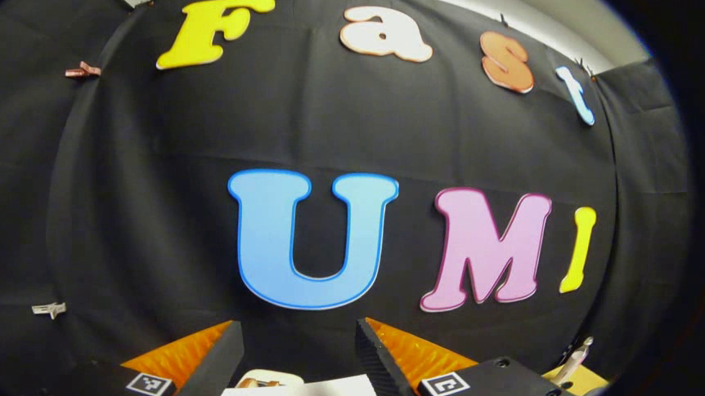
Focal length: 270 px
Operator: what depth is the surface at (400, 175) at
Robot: Roughly 51.6 cm
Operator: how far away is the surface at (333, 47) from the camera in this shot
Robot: Roughly 51.8 cm
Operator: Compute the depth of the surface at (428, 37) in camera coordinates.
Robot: Roughly 56.8 cm
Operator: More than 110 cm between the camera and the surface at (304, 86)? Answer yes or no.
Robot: No
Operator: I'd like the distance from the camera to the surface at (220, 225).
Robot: Roughly 45.1 cm
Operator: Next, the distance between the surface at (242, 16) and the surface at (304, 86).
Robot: Roughly 32.1 cm
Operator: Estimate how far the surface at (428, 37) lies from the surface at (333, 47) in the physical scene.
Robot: Roughly 27.9 cm
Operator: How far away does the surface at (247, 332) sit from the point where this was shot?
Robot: Roughly 43.8 cm
